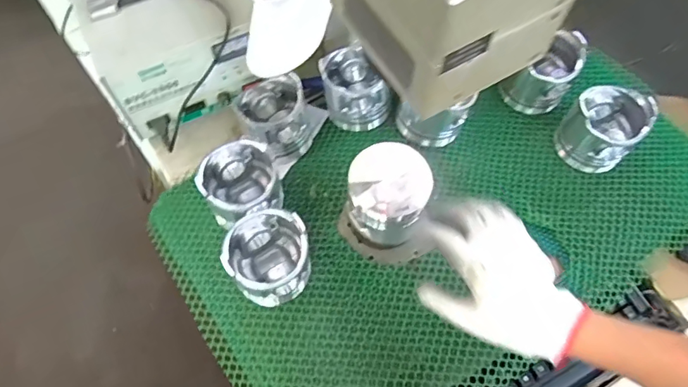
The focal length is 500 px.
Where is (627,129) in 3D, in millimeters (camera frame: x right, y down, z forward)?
(376, -85, 671)

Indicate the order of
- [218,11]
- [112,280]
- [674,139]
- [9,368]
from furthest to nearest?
[112,280] → [9,368] → [674,139] → [218,11]

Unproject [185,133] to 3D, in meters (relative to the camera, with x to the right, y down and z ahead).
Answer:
(-0.233, -0.087, 0.732)

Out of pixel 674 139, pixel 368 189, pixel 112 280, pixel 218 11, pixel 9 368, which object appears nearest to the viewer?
pixel 368 189

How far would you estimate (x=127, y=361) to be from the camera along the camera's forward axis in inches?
56.52

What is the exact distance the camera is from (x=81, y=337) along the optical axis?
139.9 cm

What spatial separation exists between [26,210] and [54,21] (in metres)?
1.45

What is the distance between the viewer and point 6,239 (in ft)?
6.05

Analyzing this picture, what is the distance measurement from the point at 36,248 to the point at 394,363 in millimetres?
1804

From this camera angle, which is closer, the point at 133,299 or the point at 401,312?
the point at 401,312

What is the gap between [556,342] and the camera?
0.42 metres

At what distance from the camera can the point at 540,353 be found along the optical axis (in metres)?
0.43

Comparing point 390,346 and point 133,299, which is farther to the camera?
point 133,299

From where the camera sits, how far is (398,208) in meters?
0.53

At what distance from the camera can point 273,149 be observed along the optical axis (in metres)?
0.67

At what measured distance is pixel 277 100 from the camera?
681 millimetres

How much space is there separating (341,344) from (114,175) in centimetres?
177.3

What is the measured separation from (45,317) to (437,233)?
1.34 m

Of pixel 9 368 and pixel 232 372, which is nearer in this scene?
pixel 232 372

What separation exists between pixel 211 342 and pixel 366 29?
16.17 inches

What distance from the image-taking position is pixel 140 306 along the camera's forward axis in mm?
1471

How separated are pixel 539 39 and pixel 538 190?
1.330ft

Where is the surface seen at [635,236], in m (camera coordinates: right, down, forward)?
(0.369, 0.055, 0.641)
